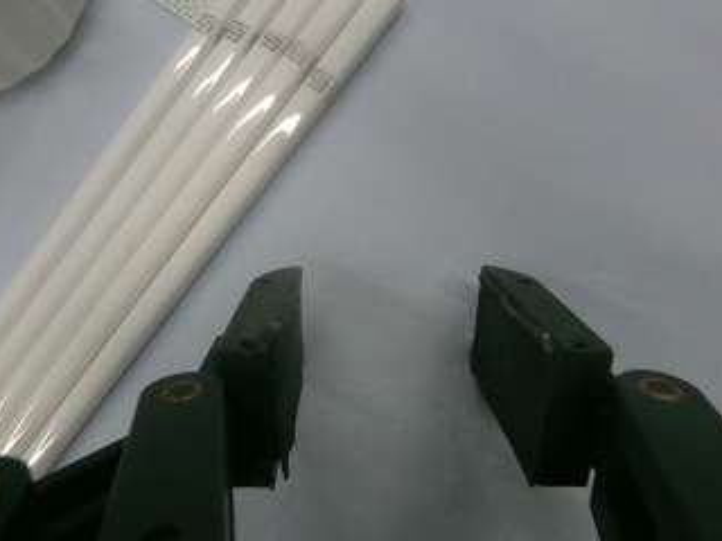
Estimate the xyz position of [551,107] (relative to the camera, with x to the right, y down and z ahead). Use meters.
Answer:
(0.046, -0.040, 0.120)

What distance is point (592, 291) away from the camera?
0.369ft

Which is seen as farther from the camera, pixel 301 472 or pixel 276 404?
pixel 301 472

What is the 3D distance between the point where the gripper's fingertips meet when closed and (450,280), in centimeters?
1.6

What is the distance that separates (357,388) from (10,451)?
77 millimetres

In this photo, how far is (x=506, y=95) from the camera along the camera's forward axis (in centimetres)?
12.1

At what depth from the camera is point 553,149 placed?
0.12 metres

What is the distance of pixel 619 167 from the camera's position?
11.8 cm

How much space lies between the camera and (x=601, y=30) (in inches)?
4.89

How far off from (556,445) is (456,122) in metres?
0.08

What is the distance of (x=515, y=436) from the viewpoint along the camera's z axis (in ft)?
0.26

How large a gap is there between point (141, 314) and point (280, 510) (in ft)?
0.17

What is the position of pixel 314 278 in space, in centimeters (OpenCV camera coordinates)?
(-1.1, 0.2, 11.3)

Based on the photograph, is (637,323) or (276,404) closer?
(276,404)

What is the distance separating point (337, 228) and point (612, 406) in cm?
6.8

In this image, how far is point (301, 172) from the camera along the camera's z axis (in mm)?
117

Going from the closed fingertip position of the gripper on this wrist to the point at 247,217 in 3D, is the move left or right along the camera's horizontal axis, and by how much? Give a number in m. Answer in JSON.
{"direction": "left", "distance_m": 0.032}

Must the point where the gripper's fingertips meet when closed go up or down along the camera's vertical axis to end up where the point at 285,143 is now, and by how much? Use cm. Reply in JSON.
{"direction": "up", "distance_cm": 3.7}

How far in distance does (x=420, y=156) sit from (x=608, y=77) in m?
0.05

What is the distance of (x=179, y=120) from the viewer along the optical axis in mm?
115

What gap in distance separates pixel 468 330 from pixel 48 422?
9.5 cm

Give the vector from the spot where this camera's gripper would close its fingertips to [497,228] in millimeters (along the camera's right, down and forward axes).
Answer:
(27, -16, 2)

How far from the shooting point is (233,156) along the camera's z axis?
0.373 feet

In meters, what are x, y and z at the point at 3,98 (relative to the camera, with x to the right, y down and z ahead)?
(-0.090, -0.044, 0.120)
